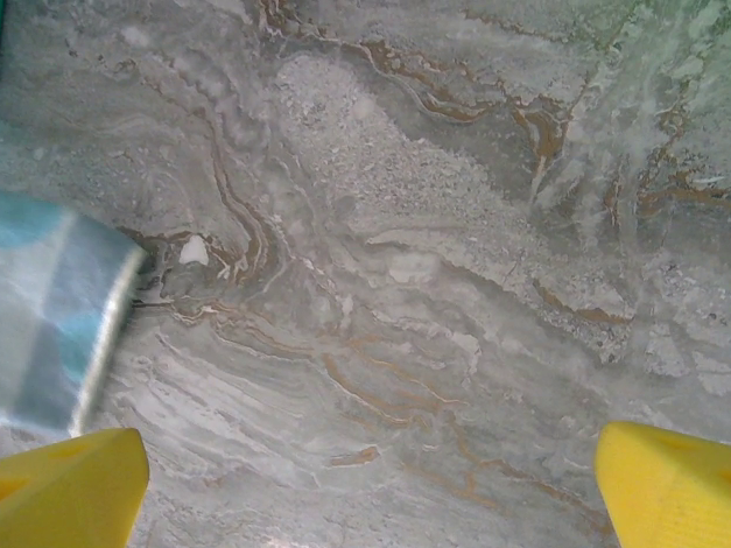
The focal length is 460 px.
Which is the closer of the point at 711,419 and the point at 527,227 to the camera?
the point at 711,419

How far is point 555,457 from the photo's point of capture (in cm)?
18.0

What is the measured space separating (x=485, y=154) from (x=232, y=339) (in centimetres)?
16.1

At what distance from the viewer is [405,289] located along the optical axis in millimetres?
216

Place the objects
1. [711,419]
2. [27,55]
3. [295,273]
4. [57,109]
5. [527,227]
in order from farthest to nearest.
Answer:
1. [27,55]
2. [57,109]
3. [295,273]
4. [527,227]
5. [711,419]

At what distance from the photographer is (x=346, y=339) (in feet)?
0.73

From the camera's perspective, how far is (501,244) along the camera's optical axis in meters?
0.20

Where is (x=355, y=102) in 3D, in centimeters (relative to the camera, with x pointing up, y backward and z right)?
(9.3, -24.6, -0.6)

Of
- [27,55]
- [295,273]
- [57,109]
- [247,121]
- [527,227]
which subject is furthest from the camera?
[27,55]

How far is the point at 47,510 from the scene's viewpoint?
0.07 m

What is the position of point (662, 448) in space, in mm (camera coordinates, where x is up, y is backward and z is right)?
(-30, -77, 51)

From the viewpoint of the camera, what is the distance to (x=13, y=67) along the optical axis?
0.37 meters

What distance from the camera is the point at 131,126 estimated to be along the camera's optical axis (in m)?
0.31

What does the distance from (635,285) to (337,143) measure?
0.16m

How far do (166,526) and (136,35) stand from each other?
0.32m

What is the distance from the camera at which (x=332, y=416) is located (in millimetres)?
217

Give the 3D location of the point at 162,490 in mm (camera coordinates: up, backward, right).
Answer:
(-117, -244, -110)

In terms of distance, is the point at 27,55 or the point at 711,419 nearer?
the point at 711,419

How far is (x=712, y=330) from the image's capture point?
0.17m

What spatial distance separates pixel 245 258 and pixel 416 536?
16.2 centimetres

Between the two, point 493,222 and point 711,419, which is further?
point 493,222

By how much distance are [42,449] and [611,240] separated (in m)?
0.20

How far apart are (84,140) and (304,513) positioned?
0.29 m
